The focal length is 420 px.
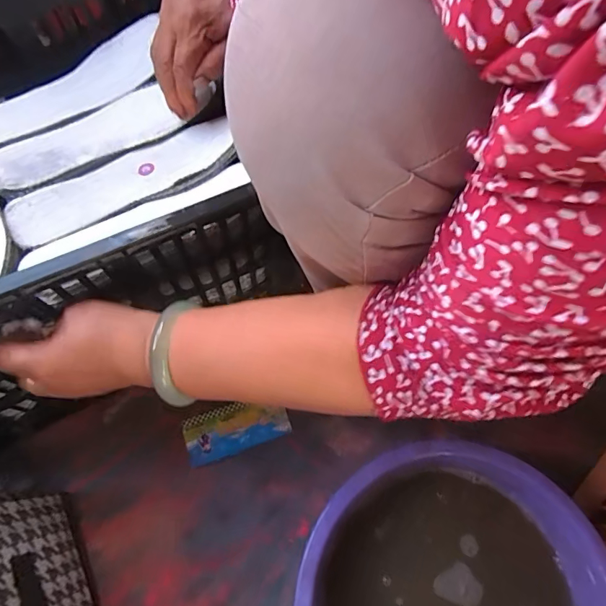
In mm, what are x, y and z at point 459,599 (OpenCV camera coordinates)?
(150, 285, 401)

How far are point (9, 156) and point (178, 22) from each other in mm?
207

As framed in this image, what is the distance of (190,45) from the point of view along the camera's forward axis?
350 mm

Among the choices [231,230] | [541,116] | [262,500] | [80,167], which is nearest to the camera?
[541,116]

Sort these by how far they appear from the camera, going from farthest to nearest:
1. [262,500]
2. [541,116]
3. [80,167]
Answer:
[262,500] > [80,167] > [541,116]

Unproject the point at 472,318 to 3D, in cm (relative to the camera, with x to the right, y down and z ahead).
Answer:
(7.3, 0.7, 18.1)

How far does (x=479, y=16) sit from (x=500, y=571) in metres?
0.473

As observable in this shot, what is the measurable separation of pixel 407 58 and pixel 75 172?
1.207 feet

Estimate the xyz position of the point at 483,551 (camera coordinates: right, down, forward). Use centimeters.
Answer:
(17.9, 24.6, 41.4)

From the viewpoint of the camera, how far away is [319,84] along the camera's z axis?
152mm

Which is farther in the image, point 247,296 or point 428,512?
point 247,296

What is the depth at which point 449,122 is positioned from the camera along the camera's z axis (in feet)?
0.510

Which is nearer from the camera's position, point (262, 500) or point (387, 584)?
point (387, 584)

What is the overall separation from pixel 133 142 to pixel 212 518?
0.414 meters

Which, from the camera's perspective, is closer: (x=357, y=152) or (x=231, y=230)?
(x=357, y=152)

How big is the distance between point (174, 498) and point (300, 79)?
47.8 centimetres

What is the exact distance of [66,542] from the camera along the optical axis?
0.439 meters

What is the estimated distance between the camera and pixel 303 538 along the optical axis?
0.472 metres

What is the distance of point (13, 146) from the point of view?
405 mm

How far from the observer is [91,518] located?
0.476 meters

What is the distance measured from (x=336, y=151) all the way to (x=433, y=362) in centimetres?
11.0

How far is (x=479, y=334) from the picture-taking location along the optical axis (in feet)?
0.600

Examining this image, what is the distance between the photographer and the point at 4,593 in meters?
0.350
